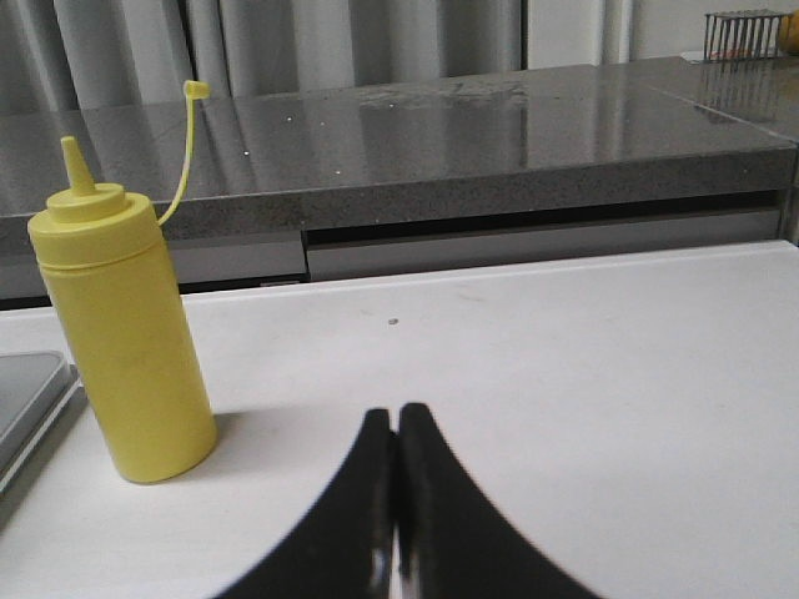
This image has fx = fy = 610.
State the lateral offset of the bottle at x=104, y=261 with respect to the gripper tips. Left by 14.9cm.
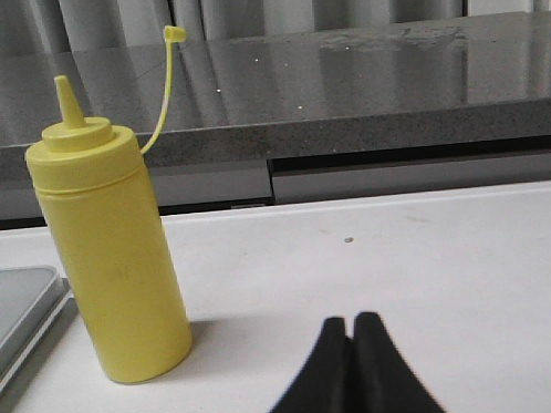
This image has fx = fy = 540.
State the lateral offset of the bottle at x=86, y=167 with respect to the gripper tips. Left by 15.0cm.
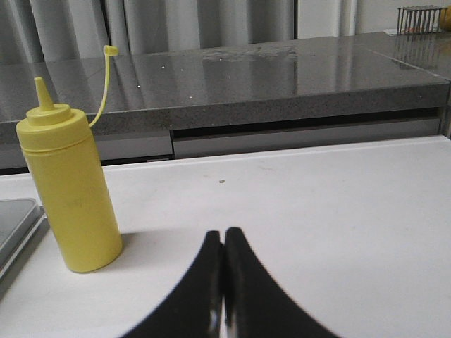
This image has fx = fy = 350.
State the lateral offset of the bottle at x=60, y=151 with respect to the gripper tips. Left by 14.8cm.
